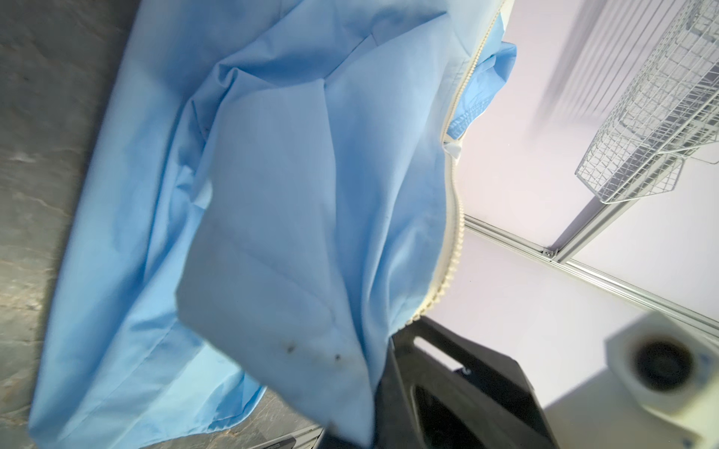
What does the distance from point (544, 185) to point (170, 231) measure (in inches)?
30.29

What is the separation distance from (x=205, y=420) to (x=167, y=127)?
264mm

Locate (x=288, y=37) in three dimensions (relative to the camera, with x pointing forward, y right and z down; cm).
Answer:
(16.6, -5.0, -11.3)

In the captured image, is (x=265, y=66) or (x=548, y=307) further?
(x=548, y=307)

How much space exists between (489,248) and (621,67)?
0.554 metres

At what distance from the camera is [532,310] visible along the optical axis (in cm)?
75.8

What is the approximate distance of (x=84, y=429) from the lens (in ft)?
0.434

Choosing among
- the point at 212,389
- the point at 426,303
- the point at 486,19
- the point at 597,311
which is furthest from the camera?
the point at 597,311

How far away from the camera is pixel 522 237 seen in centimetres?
83.0

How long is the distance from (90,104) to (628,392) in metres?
0.256

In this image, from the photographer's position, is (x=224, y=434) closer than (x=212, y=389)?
No

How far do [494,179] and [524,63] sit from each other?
0.303 m

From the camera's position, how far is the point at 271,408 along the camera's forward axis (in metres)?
0.373

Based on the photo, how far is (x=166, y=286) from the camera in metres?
0.152

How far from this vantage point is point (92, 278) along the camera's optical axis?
133 mm

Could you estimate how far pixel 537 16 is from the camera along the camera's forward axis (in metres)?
0.427

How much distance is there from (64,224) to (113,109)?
56 mm

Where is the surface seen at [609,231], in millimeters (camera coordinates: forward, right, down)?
(619, 604, 23)

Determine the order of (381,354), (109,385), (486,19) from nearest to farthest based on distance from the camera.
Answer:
(381,354), (109,385), (486,19)

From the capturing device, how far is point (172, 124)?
0.138m

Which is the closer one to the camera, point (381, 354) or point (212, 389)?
point (381, 354)

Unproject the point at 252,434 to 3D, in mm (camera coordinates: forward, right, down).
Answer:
(354, -157, 281)

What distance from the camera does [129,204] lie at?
13.5 centimetres
